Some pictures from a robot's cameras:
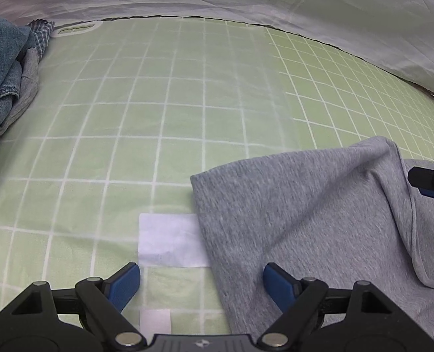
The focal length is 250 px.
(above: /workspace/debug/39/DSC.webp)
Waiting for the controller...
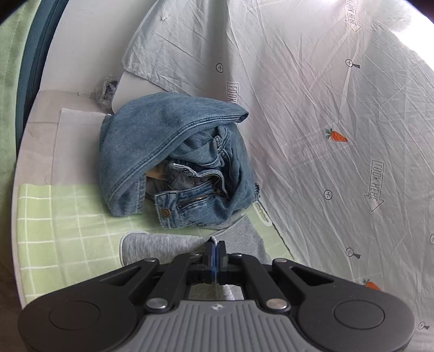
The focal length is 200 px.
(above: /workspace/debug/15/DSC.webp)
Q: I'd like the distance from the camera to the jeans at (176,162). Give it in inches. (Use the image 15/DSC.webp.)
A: 13 inches
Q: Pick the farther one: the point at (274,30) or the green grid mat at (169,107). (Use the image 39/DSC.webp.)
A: the point at (274,30)
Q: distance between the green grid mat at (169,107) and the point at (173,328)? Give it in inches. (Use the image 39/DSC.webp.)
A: 8 inches
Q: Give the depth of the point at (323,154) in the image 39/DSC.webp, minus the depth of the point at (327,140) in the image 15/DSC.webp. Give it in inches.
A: -13 inches
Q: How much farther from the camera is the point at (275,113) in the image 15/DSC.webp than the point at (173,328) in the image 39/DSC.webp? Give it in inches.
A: 16 inches
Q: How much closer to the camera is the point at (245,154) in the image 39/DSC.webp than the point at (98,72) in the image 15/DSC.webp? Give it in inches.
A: 7 inches
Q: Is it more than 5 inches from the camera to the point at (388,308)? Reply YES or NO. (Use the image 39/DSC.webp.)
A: NO
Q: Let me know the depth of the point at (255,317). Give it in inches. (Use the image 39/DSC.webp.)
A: 5 inches
